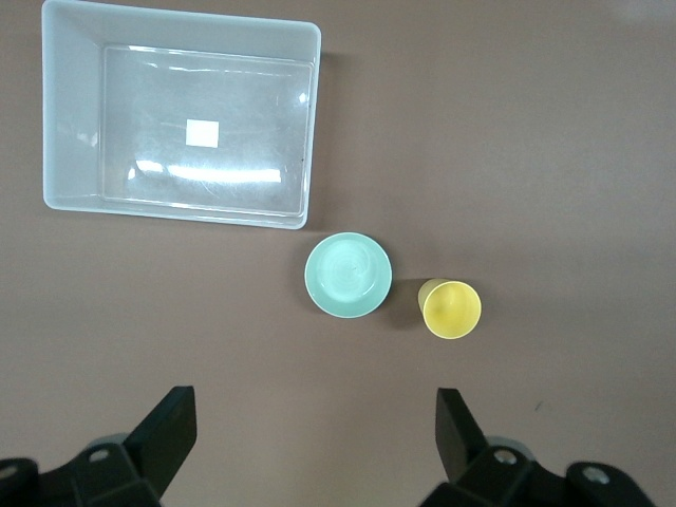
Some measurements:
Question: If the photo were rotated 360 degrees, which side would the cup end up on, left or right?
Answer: right

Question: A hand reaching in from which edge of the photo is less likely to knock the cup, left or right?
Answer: left

